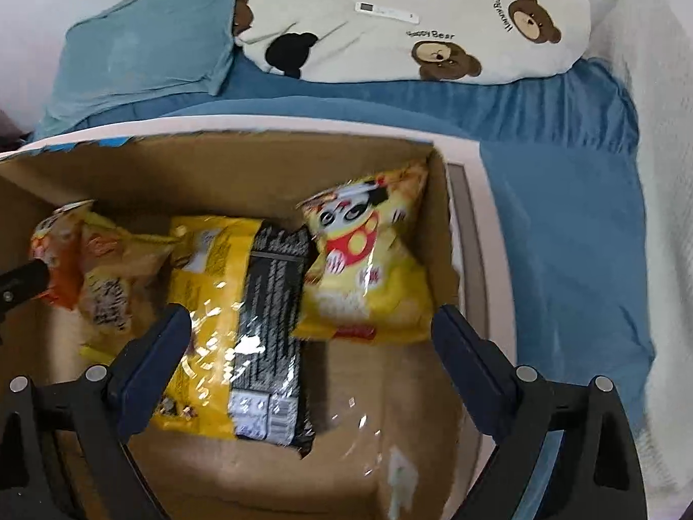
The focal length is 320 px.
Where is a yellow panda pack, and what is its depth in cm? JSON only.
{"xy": [367, 290], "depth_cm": 14.1}
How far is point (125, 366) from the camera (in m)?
0.07
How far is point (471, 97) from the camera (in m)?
0.63
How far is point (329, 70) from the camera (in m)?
0.67
